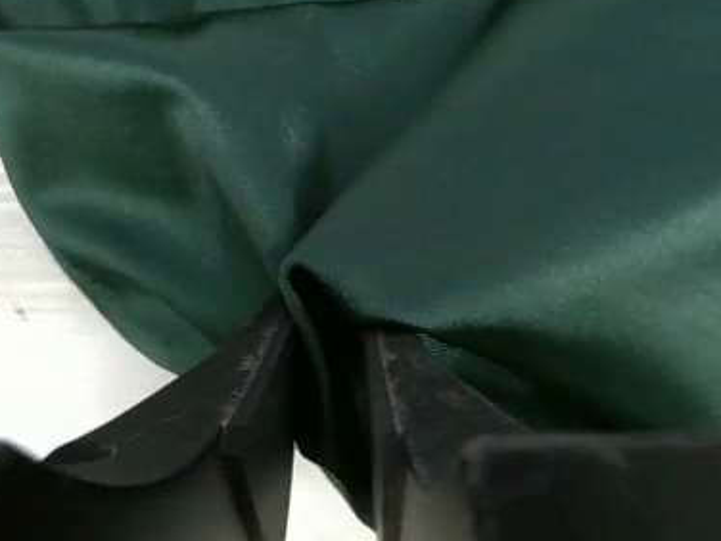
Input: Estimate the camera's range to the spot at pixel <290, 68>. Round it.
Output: It's about 6 in away.
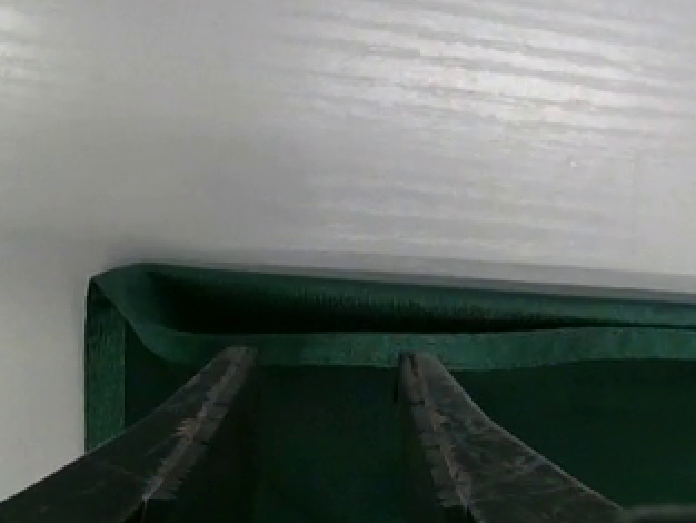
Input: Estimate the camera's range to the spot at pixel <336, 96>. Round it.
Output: It's about 7 in away.
